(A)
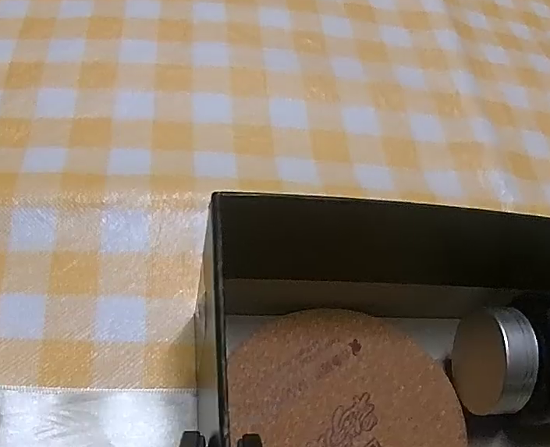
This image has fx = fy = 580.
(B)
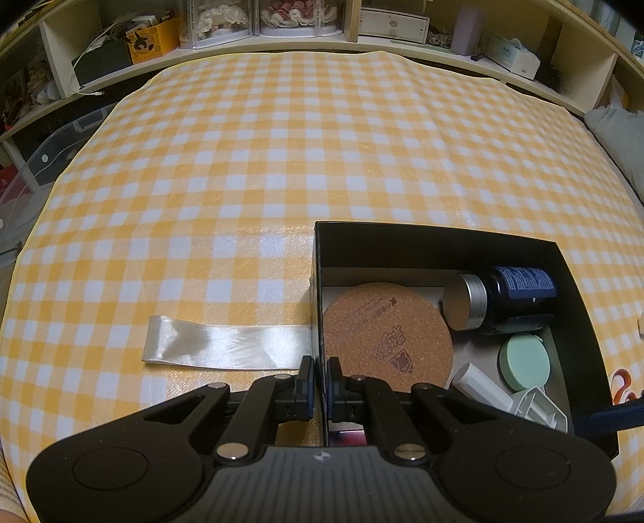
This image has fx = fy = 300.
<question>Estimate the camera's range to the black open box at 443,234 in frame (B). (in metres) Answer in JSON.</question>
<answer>{"value_m": 0.182}</answer>
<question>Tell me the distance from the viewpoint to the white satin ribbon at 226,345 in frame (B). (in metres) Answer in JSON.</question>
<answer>{"value_m": 0.194}</answer>
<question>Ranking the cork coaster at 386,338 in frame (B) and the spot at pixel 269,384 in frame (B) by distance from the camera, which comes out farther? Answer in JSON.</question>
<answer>{"value": "cork coaster at 386,338 in frame (B)"}</answer>
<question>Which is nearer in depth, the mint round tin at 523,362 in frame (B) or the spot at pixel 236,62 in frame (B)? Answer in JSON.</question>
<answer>{"value": "mint round tin at 523,362 in frame (B)"}</answer>
